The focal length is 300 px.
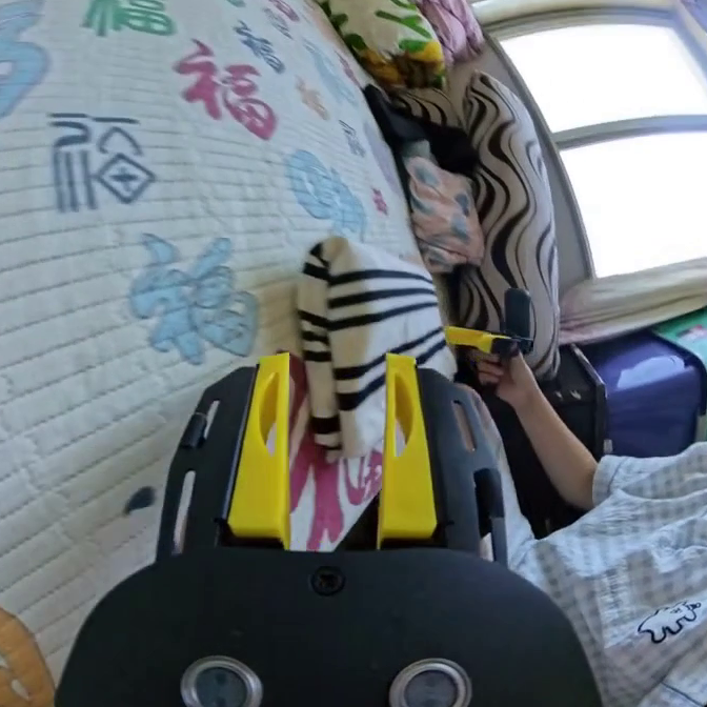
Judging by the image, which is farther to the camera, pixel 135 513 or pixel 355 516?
pixel 355 516

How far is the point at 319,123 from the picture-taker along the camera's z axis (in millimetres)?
327

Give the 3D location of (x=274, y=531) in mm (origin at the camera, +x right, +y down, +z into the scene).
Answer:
(-18, 42, 60)

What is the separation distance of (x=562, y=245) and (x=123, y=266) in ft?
4.728

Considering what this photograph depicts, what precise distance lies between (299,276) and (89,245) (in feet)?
0.545

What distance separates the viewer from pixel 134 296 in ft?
0.410

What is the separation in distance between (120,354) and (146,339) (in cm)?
1.7

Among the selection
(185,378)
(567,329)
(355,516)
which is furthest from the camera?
(567,329)

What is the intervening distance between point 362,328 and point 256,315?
0.078m

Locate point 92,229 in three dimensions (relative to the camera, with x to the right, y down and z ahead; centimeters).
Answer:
(-13.1, -6.3, 10.4)

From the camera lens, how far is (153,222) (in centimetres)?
13.7

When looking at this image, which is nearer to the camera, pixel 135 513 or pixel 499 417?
pixel 135 513

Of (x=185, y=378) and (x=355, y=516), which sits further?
(x=355, y=516)

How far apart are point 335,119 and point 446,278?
51.9 cm

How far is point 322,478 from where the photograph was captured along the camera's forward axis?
23.1 centimetres

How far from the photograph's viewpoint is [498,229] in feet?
2.202

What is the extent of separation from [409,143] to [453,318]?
0.478 m

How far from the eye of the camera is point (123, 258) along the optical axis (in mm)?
120

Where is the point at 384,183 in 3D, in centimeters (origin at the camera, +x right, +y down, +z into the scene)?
(6.2, -31.8, 50.0)

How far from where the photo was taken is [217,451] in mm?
75

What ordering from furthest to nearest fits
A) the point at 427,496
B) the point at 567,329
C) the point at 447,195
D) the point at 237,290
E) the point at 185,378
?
the point at 567,329 > the point at 447,195 > the point at 237,290 > the point at 185,378 > the point at 427,496

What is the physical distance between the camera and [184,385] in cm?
14.5

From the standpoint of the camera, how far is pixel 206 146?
0.560ft
